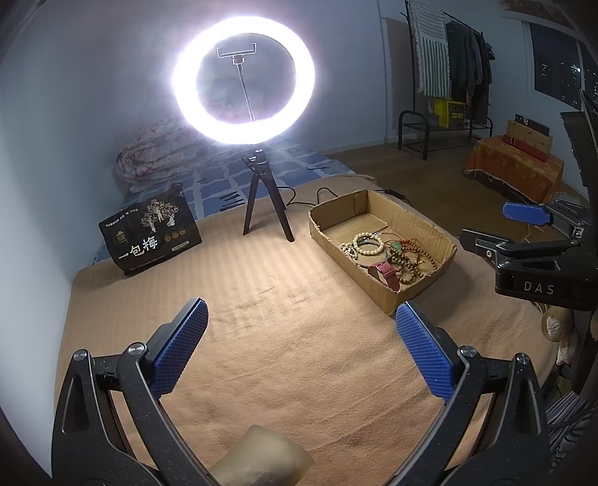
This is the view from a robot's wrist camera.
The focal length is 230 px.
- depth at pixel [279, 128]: 409 millimetres
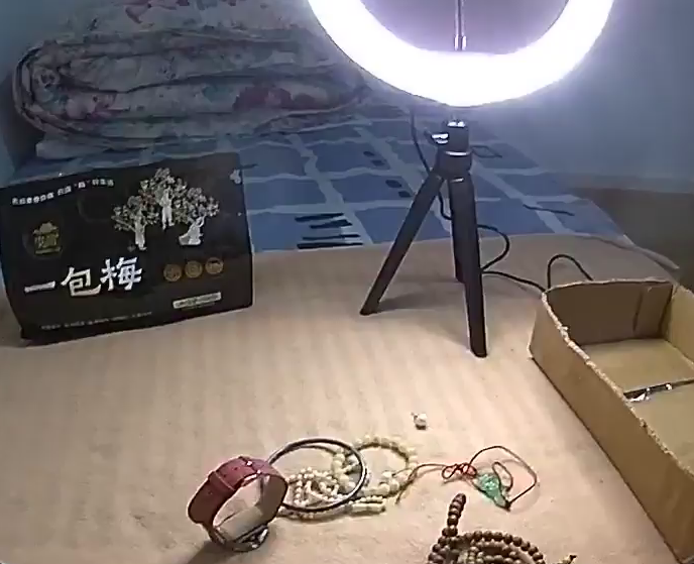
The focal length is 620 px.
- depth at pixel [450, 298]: 633 millimetres
